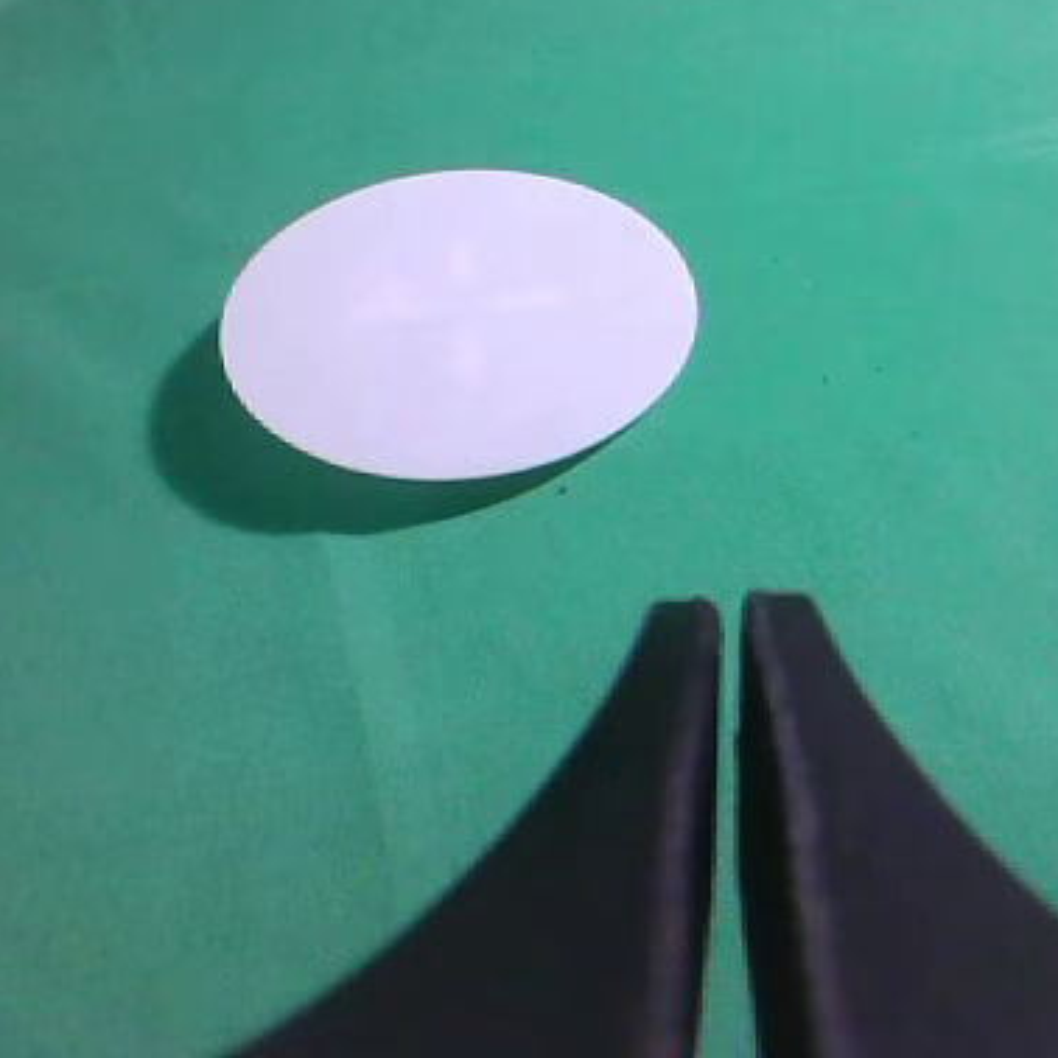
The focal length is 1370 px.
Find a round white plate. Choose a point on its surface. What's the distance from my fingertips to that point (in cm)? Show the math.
Where the fingertips would meet: at (736, 702), depth ≈ 12.0 cm
Round white plate: at (452, 323), depth ≈ 34.6 cm
Ahead = object depth - fingertip depth = 34.6 - 12.0 = 22.6 cm
Right of the fingertips ≈ -6.7 cm
Down from the fingertips ≈ -3.6 cm
Straight-line distance = √(ahead² + right² + down²) = √(22.6² + (-6.7)² + (-3.6)²) = 23.8 cm
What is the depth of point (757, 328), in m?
0.342
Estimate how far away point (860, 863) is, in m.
0.078
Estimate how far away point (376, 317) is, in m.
0.348
